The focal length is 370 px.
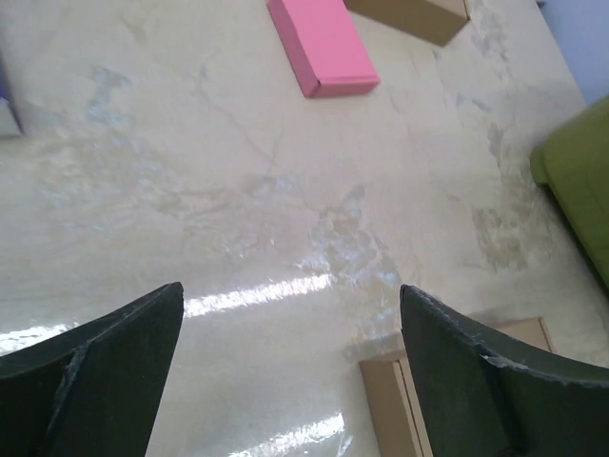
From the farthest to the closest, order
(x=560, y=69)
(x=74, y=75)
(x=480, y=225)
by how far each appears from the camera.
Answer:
(x=560, y=69) → (x=480, y=225) → (x=74, y=75)

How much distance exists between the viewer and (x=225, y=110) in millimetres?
345

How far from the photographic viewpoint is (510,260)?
0.438 metres

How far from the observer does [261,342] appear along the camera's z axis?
0.954 ft

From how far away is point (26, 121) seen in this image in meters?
0.273

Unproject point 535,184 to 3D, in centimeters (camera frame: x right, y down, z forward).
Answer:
(31.0, -6.5, 50.8)

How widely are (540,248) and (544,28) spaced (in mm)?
473

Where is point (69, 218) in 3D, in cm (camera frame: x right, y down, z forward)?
(-17.3, -0.9, 26.4)

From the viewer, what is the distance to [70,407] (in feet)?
0.255

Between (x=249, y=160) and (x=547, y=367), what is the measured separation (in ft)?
0.986

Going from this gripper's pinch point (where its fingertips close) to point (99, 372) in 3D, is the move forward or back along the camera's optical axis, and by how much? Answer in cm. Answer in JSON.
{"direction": "back", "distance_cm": 6.0}

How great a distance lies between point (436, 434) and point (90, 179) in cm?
28.3

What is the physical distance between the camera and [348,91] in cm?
40.7

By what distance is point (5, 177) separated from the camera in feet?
0.839

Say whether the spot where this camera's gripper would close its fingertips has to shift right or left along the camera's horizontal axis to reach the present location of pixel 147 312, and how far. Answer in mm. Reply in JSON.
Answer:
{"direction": "left", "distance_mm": 43}

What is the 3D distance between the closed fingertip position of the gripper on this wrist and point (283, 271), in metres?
0.170

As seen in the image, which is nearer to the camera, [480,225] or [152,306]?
[152,306]

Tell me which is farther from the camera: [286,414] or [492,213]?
[492,213]

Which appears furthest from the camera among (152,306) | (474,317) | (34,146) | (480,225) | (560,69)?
(560,69)

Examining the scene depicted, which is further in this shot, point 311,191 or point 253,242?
point 311,191

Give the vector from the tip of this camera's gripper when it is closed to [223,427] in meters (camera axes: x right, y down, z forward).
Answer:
(-0.054, 0.115, 0.113)

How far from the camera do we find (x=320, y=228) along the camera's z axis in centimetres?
34.6

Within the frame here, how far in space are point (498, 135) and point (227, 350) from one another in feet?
1.490

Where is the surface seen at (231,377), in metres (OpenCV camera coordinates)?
(-0.059, 0.108, 0.274)

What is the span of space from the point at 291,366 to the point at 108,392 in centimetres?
21.6

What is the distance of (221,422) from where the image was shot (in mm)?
261

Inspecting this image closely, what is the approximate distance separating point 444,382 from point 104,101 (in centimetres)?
32.4
